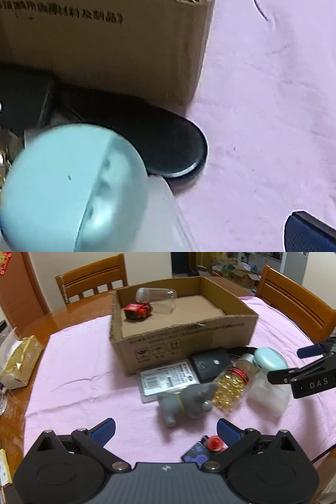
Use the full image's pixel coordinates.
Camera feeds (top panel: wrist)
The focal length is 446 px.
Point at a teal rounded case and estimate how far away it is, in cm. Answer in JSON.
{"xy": [69, 196], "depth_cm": 12.9}
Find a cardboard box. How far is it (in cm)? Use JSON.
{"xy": [15, 22], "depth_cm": 20.4}
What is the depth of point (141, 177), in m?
0.14
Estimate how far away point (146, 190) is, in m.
0.15
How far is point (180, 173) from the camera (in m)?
0.20
